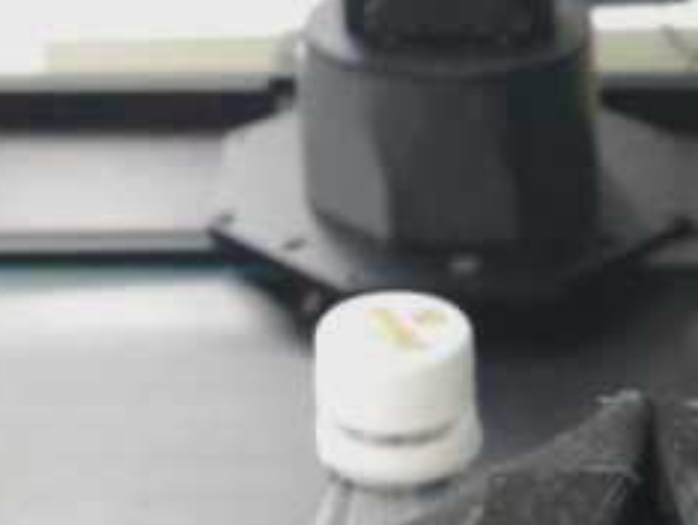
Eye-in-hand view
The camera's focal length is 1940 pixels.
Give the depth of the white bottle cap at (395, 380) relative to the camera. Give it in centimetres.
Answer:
37.2 cm.
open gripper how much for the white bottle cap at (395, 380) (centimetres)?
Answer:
3.1 cm.
